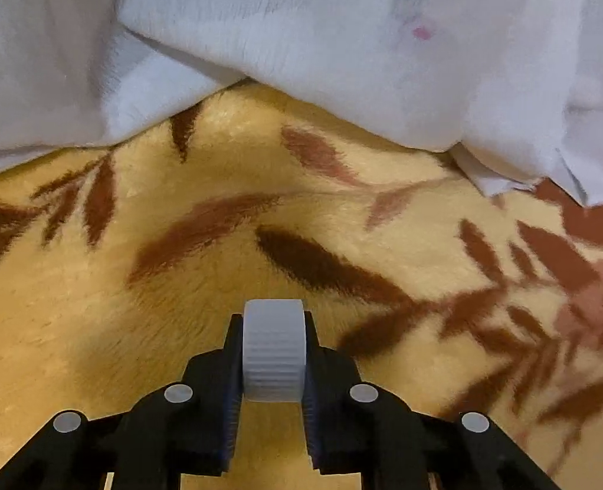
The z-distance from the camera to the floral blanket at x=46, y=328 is 12.4 centimeters.
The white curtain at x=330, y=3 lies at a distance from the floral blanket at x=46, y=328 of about 18.0 centimeters.
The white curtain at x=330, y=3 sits 12.3 centimeters from the camera.
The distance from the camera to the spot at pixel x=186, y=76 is 17.3 centimeters.
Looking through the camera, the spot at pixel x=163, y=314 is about 13.6 centimeters away.
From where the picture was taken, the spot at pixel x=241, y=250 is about 15.6 centimeters away.
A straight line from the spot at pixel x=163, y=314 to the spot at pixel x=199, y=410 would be 7.0 centimeters long.
